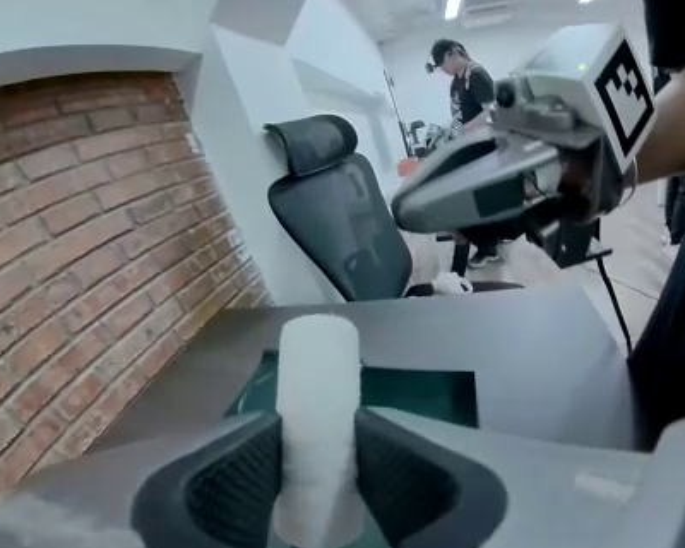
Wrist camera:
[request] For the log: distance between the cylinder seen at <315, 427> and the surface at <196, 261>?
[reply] About 631mm.
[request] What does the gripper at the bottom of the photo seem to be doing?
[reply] Gripping a white object
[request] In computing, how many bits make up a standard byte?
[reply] Eight
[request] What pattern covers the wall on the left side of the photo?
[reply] Reddish brickwork
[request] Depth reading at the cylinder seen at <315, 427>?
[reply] About 94mm.
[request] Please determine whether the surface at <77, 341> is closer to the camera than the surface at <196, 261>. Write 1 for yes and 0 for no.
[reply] 1
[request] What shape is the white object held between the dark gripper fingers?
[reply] It is an upright cylinder with a rounded top edge.
